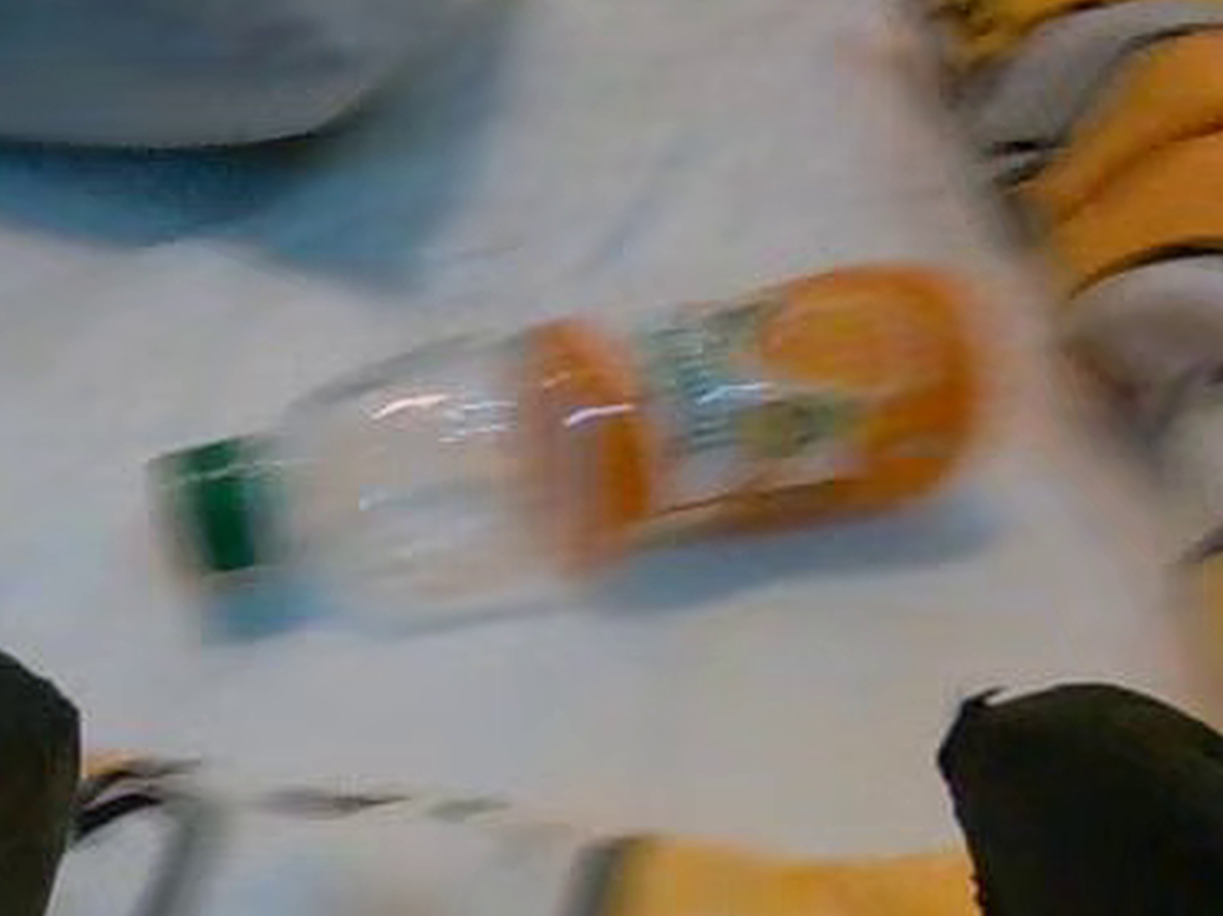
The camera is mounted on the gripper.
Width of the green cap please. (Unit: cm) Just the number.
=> 2.3
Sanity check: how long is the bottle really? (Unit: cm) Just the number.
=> 17.5
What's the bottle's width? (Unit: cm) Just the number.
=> 5.6
